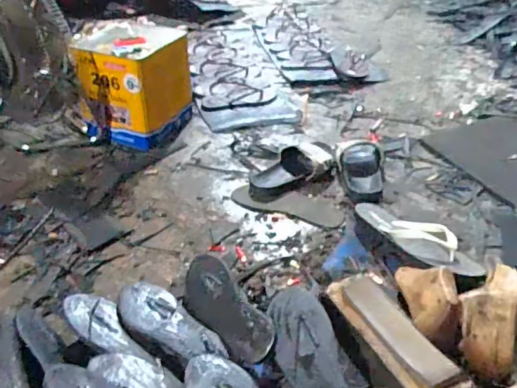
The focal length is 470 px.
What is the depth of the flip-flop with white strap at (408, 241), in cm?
91.3
